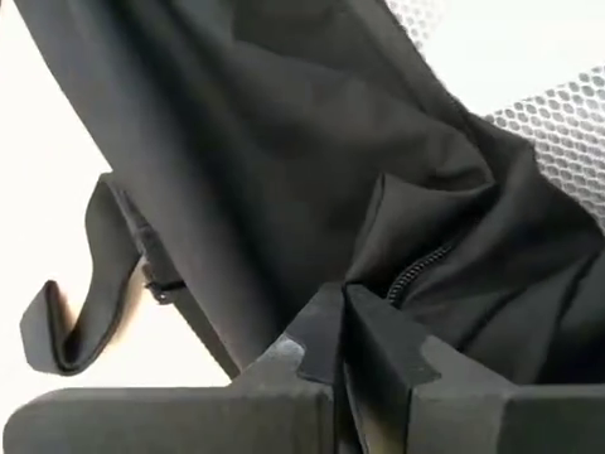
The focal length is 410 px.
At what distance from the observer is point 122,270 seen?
0.250m

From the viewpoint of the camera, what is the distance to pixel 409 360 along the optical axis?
2.54 inches

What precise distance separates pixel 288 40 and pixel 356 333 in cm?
13.0

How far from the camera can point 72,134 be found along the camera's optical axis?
12.51 inches

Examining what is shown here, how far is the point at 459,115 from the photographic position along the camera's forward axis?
14.8 cm

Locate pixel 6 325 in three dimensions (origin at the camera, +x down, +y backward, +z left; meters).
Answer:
(0.084, -0.347, 0.252)

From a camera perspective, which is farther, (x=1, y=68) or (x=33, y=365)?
(x=1, y=68)

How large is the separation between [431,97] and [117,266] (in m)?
0.204

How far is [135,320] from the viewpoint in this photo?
10.25 inches

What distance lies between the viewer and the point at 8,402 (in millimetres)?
336

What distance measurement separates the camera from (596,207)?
133 mm

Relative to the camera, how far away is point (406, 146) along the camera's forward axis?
15.2 centimetres

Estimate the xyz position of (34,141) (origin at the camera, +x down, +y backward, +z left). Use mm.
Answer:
(-72, -345, 226)

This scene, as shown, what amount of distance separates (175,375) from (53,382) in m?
0.135

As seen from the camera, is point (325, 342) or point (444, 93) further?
point (444, 93)

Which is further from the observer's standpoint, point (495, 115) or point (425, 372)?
point (495, 115)

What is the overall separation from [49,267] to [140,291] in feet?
0.381

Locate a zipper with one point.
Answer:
[414,267]
